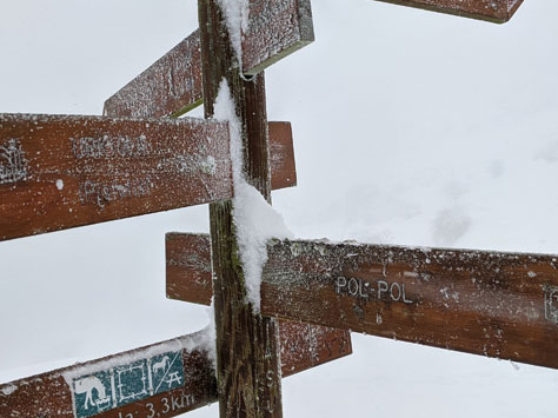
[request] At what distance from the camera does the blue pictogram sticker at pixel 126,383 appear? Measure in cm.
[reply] Its depth is about 116.6 cm.
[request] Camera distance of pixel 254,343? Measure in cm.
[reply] I'd say 124.8 cm.
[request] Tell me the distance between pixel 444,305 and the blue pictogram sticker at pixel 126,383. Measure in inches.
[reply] approx 22.9 in
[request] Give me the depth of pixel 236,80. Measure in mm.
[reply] Pixel 236,80 sits about 1237 mm away.
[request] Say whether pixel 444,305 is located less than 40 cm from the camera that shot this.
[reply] nope
